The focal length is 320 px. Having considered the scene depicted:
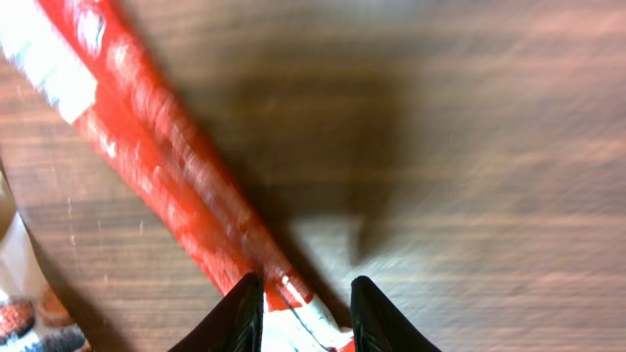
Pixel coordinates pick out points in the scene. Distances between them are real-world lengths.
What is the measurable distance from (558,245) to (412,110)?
0.210ft

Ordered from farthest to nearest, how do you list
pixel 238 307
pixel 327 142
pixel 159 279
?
1. pixel 159 279
2. pixel 327 142
3. pixel 238 307

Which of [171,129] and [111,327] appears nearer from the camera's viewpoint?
[171,129]

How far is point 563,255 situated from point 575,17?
6.9cm

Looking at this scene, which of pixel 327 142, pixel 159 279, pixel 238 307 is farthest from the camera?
pixel 159 279

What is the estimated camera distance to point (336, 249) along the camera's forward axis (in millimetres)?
104

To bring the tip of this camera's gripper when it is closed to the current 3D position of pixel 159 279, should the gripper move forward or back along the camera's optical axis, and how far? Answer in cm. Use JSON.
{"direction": "forward", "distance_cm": 1.8}

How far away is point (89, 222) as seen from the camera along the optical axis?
108 millimetres

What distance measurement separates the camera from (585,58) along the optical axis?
81mm

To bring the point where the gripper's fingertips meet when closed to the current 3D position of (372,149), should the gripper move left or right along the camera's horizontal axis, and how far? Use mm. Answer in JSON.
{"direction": "right", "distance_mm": 18}

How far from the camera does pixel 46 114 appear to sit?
0.097 metres

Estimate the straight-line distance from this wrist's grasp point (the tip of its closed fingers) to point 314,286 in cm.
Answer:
1.5

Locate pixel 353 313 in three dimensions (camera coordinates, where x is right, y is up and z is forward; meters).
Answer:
(0.013, -0.042, 0.096)

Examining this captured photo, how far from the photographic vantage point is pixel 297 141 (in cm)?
9.3

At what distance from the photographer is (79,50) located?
0.290ft

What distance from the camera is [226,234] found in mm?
101

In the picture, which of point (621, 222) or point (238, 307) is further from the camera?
point (621, 222)

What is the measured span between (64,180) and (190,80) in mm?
57

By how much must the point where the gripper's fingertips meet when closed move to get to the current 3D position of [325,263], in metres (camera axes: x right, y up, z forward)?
(0.005, 0.005, 0.011)

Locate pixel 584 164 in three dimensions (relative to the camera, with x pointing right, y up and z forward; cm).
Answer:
(7.8, 0.3, 8.9)

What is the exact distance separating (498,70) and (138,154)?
10.5 cm

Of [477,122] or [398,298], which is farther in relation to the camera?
[398,298]

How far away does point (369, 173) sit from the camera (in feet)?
0.310

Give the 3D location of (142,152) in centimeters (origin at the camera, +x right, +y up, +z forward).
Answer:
(-5.1, 0.7, 9.6)

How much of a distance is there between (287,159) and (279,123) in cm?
1.1

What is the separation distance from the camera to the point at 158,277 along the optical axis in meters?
0.113

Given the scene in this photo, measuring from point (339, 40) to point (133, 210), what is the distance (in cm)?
8.5
